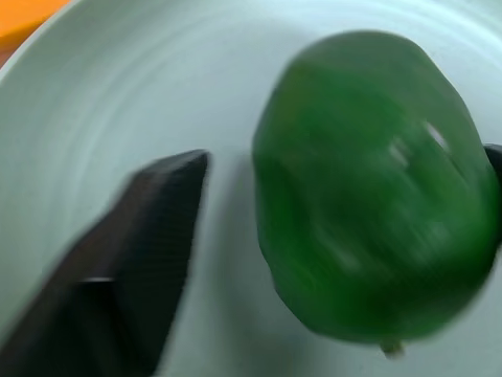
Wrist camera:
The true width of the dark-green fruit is 5 cm.
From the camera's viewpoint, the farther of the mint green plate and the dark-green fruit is the mint green plate.
